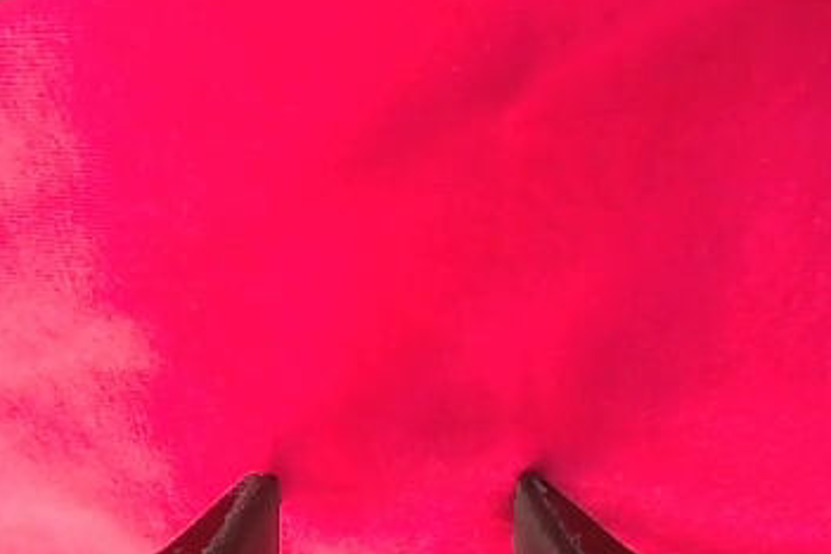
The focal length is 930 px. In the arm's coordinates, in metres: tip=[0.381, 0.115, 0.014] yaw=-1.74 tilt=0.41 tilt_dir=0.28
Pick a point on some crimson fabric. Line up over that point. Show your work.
Crimson fabric: at (675, 155)
Spot straight below the gripper: (397, 487)
Error right in the image ≈ 0.037 m
Error up in the image ≈ 0.056 m
Image right, in the arm's axes = (cos(yaw), sin(yaw)) = (cos(-1.74), sin(-1.74)) = (-0.168, -0.986)
Image up, in the arm's axes = (-sin(yaw), cos(yaw)) = (0.986, -0.168)
Move = error right × image right + error up × image up = 0.037 × (-0.168, -0.986) + 0.056 × (0.986, -0.168) = (0.049, -0.046) m
Goal = tip + move = (0.381, 0.115) + (0.049, -0.046) = (0.430, 0.069) m
Length of the move = √(0.049² + (-0.046)²) = 0.067 m
Already lined up (within 0.02 m)? 0.067 ≥ 0.02, so no
